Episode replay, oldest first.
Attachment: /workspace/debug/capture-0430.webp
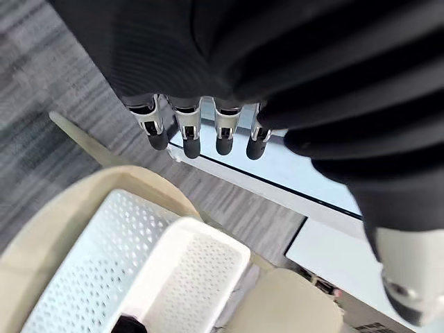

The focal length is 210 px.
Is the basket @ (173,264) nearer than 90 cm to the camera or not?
yes
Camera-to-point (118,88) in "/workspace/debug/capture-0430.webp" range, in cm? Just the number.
8.7
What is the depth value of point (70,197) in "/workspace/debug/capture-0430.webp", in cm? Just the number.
26.4
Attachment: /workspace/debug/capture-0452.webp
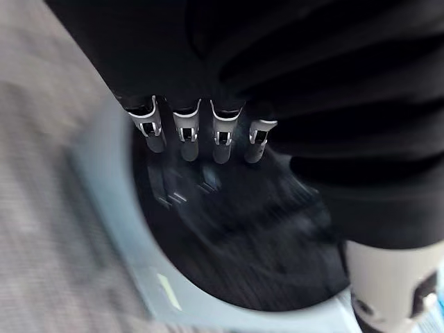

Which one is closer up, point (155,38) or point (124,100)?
point (155,38)
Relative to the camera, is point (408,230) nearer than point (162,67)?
no
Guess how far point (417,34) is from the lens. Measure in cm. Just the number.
4.3
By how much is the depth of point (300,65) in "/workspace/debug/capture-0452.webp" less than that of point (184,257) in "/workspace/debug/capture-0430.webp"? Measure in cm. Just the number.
39.3
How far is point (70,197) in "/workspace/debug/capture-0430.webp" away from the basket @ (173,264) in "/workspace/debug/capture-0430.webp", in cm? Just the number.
25.5
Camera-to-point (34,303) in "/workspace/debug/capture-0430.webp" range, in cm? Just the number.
26.0
